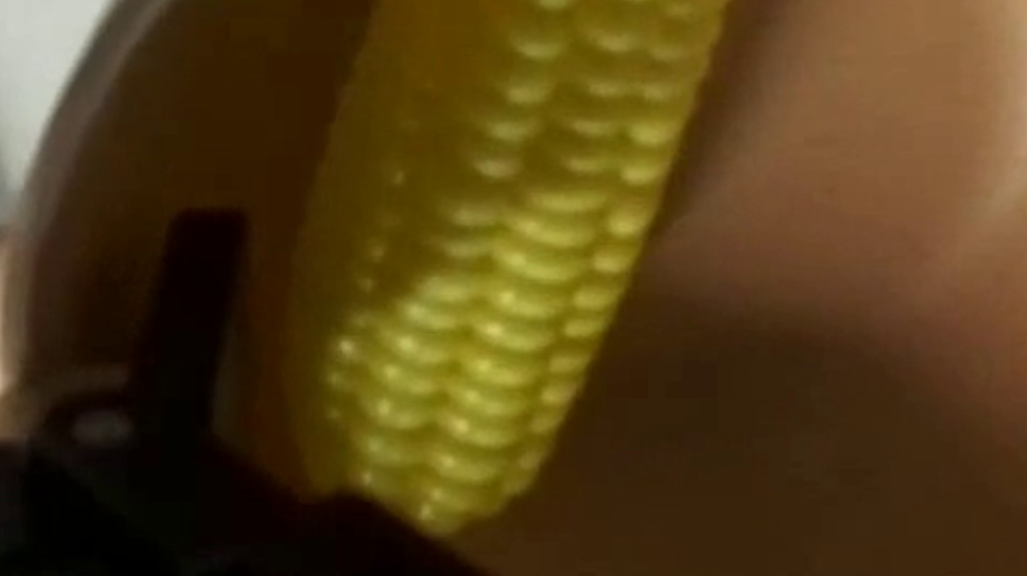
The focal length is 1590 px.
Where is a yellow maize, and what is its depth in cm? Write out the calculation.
Pixel: (544, 24)
Endpoints: (356, 56), (667, 166)
Size in the image = sqrt((667 - 356)^2 + (166 - 56)^2) = 330 px
True size: about 3.0 cm
Depth = focal length * true size / size in the image = 1590 * 3.0 / 330 = 14.5 cm
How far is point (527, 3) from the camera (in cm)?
13.3
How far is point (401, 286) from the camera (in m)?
0.15
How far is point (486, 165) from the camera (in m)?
0.14
